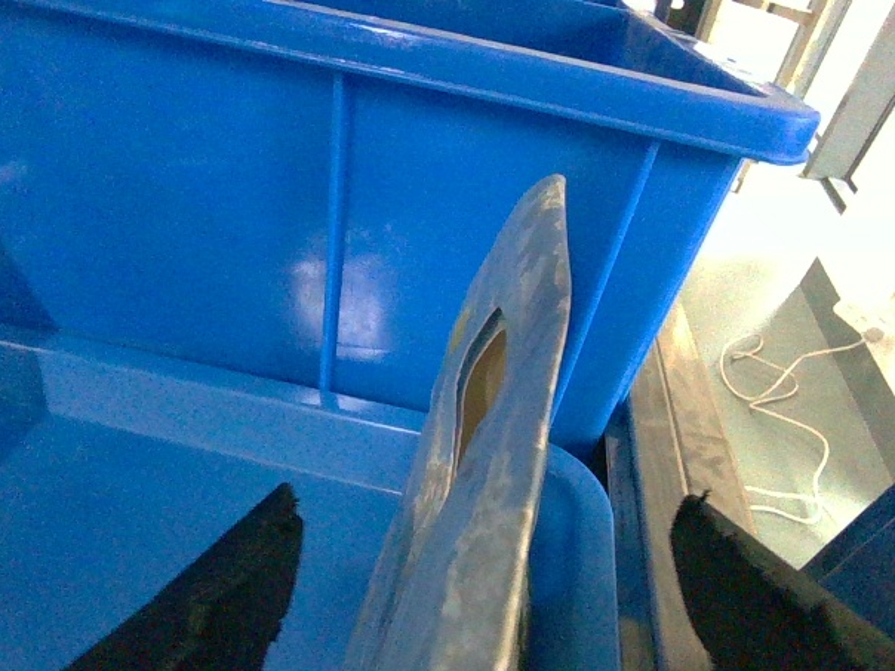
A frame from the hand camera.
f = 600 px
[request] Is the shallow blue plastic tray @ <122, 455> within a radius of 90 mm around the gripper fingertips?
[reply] nope
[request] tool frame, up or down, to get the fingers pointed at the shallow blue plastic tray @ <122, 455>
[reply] down
